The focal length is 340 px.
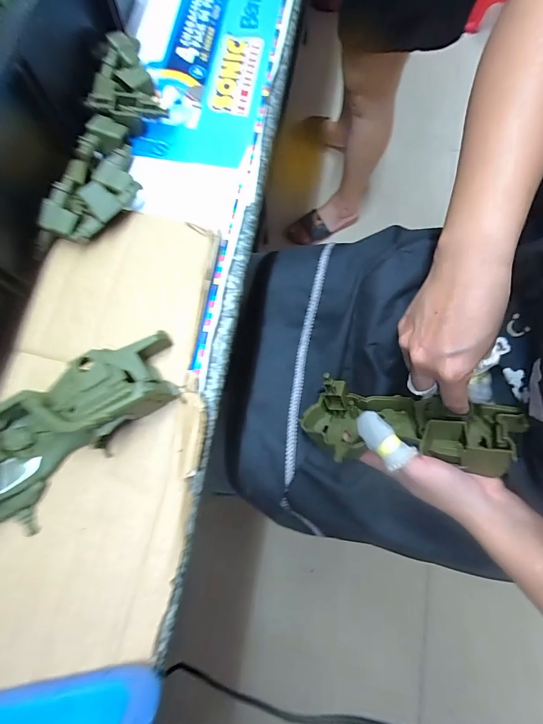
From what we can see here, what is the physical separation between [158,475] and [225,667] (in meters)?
0.80

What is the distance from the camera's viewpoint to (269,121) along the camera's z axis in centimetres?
30.5

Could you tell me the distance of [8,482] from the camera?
0.21 metres

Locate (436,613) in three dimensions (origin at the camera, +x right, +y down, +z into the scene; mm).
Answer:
(416, 633, 853)

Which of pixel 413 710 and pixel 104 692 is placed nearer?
pixel 104 692

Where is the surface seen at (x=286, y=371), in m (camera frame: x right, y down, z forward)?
(0.017, 0.011, 0.398)

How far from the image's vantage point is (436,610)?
0.86m

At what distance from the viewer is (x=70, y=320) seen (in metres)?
0.26

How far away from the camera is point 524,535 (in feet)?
0.81

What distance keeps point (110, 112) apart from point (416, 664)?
1.13 metres

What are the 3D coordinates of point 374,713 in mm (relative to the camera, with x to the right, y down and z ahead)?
(217, 738, 713)

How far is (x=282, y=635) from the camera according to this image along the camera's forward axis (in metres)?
0.83

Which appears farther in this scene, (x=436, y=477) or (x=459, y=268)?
(x=436, y=477)

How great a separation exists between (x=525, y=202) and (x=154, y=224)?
0.869ft

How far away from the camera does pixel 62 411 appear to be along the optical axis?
0.716 feet

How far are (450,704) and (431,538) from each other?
72.0cm

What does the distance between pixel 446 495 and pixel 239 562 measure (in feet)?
2.81

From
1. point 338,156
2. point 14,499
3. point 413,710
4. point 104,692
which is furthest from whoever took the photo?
point 338,156

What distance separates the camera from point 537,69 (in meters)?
0.21

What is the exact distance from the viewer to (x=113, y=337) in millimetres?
254

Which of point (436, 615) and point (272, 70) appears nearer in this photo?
point (272, 70)

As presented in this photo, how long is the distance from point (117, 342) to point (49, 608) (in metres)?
0.18

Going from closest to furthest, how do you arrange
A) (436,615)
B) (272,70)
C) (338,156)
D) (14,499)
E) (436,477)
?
(14,499) < (436,477) < (272,70) < (436,615) < (338,156)
